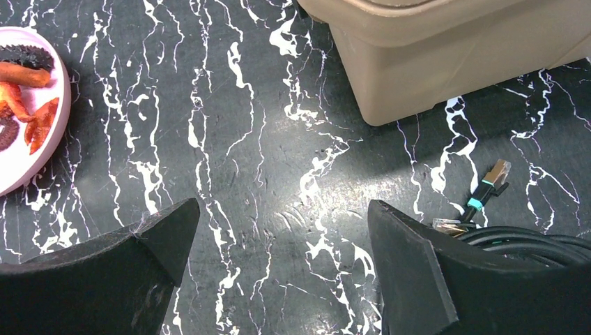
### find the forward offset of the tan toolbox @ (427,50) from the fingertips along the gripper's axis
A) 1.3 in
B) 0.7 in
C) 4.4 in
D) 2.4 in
D)

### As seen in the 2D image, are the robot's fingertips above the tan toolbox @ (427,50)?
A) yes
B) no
B)

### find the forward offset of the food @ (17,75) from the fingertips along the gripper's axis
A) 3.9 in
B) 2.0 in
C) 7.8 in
C)

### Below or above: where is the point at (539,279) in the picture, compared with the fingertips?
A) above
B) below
B)

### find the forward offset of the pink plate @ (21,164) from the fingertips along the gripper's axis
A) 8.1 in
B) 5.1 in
B)

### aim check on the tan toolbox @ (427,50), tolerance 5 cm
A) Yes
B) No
B)

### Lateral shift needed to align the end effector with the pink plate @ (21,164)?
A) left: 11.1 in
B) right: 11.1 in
A)

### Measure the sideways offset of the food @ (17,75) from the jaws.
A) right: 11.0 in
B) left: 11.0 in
B)

